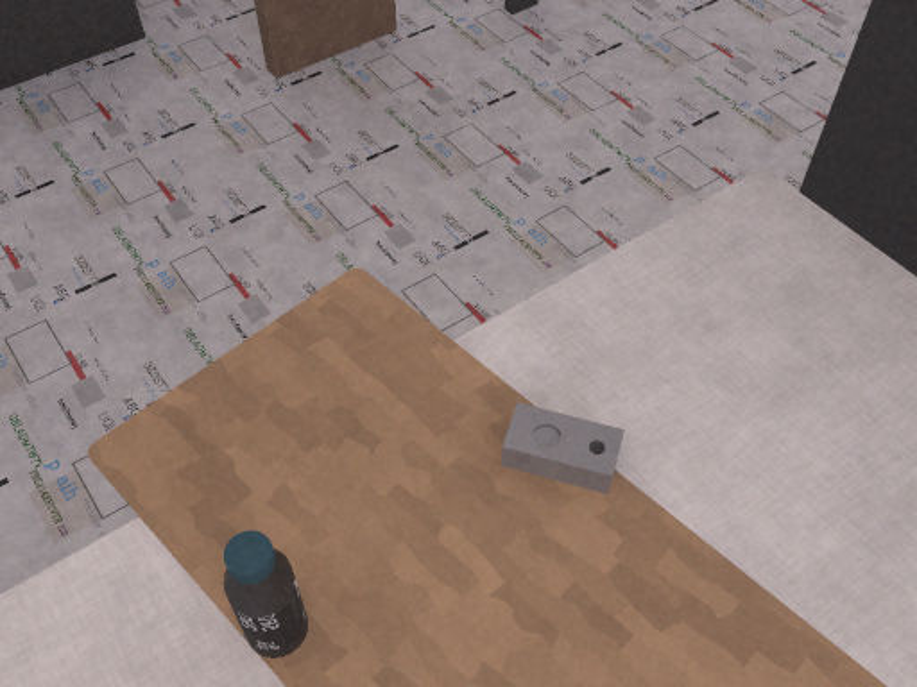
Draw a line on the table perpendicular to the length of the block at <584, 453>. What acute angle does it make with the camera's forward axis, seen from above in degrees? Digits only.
18
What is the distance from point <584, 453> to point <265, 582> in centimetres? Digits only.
27
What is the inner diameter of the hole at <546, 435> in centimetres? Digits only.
2
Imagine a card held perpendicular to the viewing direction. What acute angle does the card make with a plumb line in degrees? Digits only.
52
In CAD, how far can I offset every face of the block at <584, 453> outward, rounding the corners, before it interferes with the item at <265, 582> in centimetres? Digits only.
19
